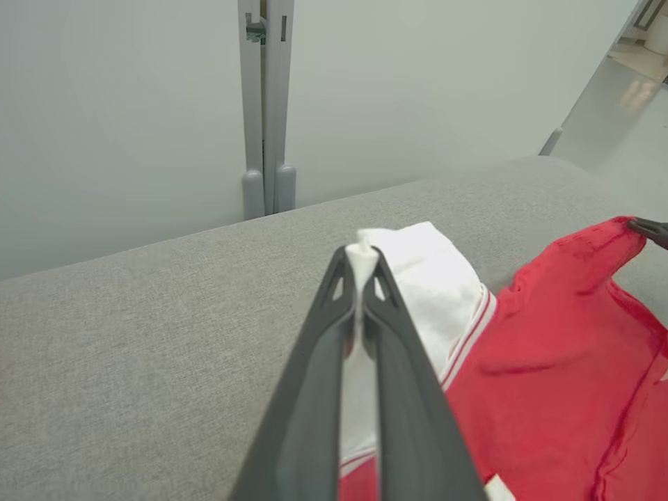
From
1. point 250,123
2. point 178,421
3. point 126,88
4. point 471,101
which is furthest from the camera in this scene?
point 471,101

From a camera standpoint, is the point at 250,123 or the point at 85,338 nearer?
the point at 85,338

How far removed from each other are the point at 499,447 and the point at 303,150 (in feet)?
1.885

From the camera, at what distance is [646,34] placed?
10.413 ft

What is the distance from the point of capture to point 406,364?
0.069 meters

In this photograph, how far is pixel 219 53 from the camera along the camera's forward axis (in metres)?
0.476

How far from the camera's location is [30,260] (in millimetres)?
557

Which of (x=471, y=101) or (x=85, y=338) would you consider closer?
(x=85, y=338)

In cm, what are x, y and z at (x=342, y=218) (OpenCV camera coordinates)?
(1.1, -3.8, 40.1)

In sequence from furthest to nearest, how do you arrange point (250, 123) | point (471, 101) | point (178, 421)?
1. point (471, 101)
2. point (250, 123)
3. point (178, 421)

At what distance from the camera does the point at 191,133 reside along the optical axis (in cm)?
53.7

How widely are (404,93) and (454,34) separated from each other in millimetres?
142

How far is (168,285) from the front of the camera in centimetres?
30.4

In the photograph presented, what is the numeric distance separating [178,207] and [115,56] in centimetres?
25.9

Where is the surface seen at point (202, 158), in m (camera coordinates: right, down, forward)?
(-0.223, -0.156, 0.577)

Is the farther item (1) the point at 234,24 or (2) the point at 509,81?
(2) the point at 509,81

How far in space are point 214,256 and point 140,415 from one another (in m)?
0.151

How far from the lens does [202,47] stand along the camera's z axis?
1.507 ft

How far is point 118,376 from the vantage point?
0.243m

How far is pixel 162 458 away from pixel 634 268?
53.9cm

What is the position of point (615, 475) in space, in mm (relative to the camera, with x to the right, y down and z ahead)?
(204, 164, 231)

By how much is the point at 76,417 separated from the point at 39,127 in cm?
40.8

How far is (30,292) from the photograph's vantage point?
28.6 centimetres
